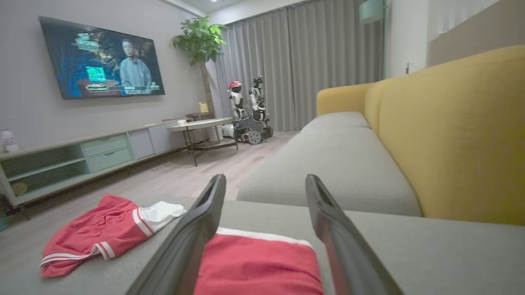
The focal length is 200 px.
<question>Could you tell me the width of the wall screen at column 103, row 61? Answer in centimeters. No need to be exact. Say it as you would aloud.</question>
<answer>seventy-three centimetres</answer>
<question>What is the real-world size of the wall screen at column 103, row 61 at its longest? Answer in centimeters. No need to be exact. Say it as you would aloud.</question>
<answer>one hundred seventeen centimetres</answer>
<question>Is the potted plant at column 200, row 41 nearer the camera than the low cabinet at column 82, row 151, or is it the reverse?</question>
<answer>the low cabinet</answer>
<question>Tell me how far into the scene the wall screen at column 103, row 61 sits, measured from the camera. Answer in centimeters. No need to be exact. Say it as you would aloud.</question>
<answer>two hundred nine centimetres</answer>
